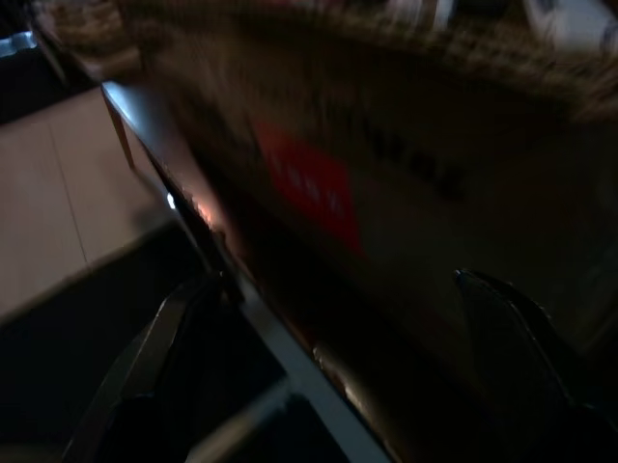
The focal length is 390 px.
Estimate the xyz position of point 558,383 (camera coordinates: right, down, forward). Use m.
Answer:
(0.041, 0.026, 0.065)

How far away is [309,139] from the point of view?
7.51 inches

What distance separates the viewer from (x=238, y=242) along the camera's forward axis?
332 mm

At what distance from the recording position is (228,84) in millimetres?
239

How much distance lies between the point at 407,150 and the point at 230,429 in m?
0.963

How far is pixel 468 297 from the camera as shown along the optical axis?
102 millimetres

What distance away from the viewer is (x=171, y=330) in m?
0.075

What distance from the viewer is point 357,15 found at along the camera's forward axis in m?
0.111

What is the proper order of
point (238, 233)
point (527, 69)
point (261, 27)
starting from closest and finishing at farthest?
point (527, 69), point (261, 27), point (238, 233)

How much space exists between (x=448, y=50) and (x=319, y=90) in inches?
2.88

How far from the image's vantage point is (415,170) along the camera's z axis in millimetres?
134

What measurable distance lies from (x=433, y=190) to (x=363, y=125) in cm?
3.6

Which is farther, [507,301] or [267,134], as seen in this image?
[267,134]

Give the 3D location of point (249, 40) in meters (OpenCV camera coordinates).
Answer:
(-0.027, -0.086, 0.181)

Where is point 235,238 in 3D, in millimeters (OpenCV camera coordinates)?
(-62, 10, 336)

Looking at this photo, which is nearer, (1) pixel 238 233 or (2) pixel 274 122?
(2) pixel 274 122

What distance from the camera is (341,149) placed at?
6.72 inches

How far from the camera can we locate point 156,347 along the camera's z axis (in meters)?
0.072

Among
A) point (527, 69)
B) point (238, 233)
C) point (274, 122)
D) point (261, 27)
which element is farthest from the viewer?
point (238, 233)

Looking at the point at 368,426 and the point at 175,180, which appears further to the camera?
the point at 175,180

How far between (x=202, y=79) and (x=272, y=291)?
158mm

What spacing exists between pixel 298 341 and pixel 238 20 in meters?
0.181
